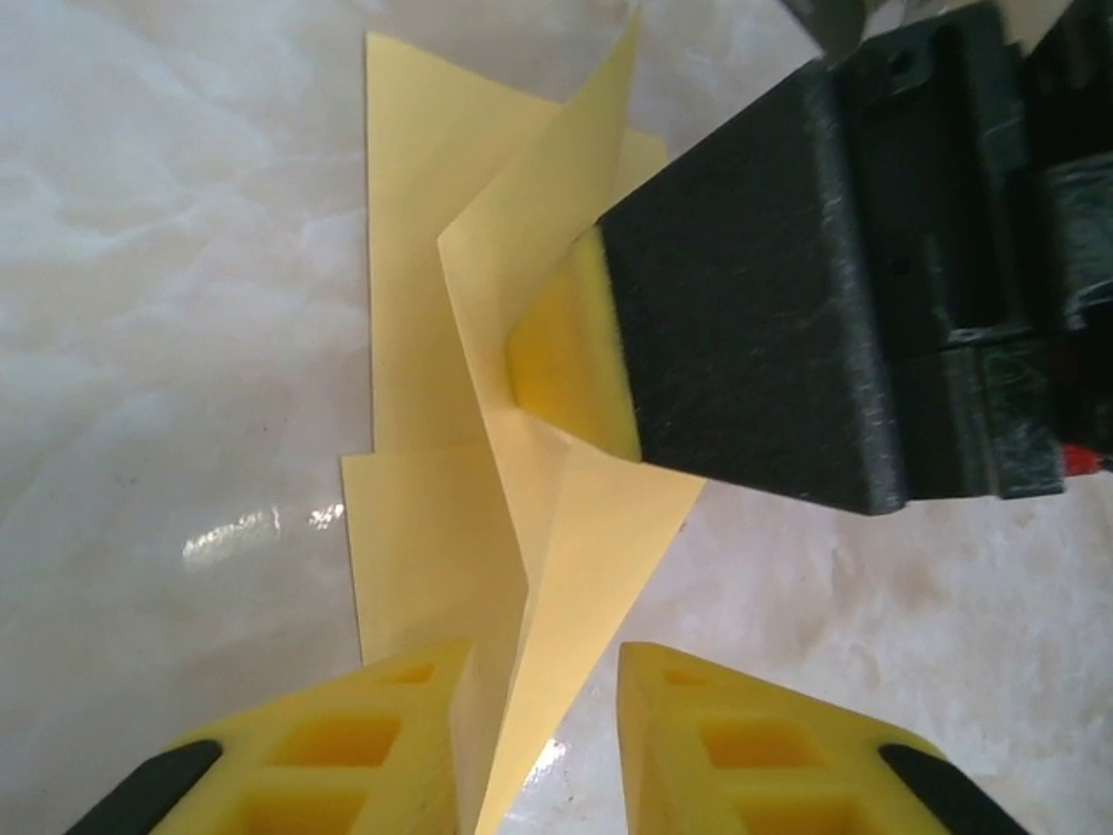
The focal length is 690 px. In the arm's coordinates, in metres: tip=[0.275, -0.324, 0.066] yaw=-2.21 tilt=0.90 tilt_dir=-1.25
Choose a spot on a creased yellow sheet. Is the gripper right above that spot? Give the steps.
Creased yellow sheet: pixel (499, 534)
Where the gripper would land: (395, 646)
Error right in the picture ~ 0.023 m
Error up in the picture ~ 0.023 m
Picture right, in the arm's axes = (cos(yaw), sin(yaw)) = (cos(-2.21), sin(-2.21)) = (-0.597, -0.803)
Picture up, in the arm's axes = (-sin(yaw), cos(yaw)) = (0.803, -0.597)
Move = error right * picture right + error up * picture up = 0.023 * (-0.597, -0.803) + 0.023 * (0.803, -0.597) = (0.005, -0.032) m
Goal = tip + move = (0.275, -0.324) + (0.005, -0.032) = (0.280, -0.356) m
Distance to move = sqrt(0.005**2 + (-0.032)**2) = 0.032 m
Lined up (within 0.02 m)? 0.032 >= 0.02, so no
